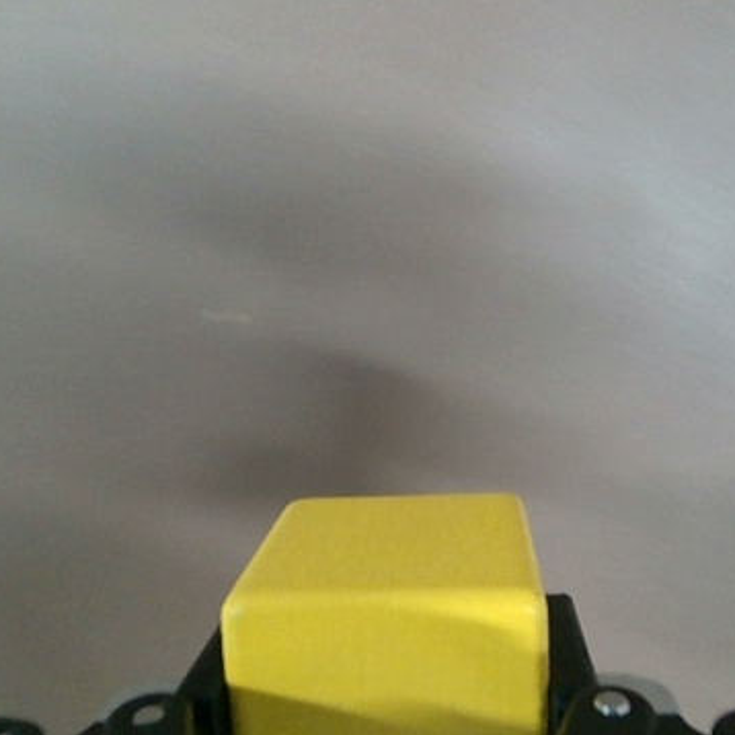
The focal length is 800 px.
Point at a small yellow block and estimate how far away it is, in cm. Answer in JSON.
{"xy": [382, 619], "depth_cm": 12.1}
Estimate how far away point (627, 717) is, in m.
0.111
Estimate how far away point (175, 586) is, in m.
0.302
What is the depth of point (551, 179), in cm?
26.5
